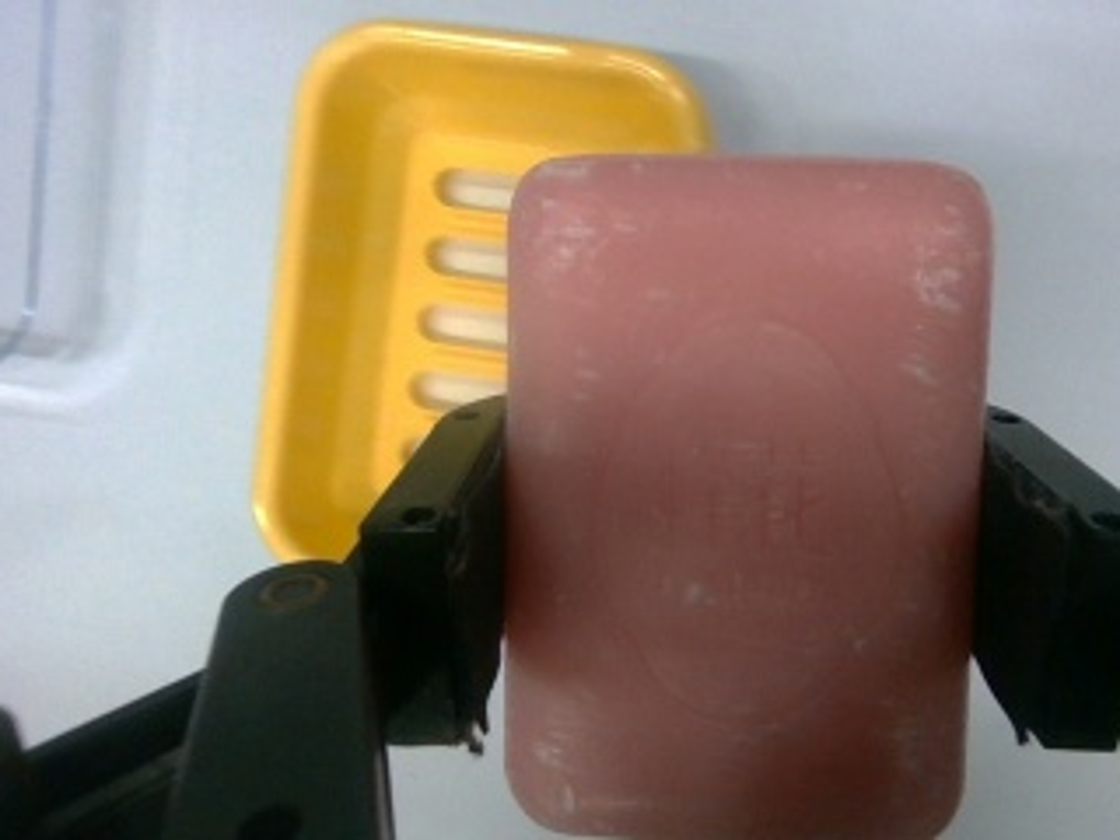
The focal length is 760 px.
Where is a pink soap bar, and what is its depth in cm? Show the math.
Location: (750, 295)
Edges: (510, 495), (979, 499)
Size in the image = sqrt((979 - 510)^2 + (499 - 495)^2) = 469 px
Physical size ≈ 4.5 cm
Distance = focal length * physical size / size in the image = 760 * 4.5 / 469 = 7.3 cm
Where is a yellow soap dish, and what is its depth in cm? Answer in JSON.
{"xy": [442, 106], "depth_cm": 18.5}
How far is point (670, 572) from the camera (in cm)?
7.1
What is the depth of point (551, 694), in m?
0.075
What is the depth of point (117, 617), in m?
0.219
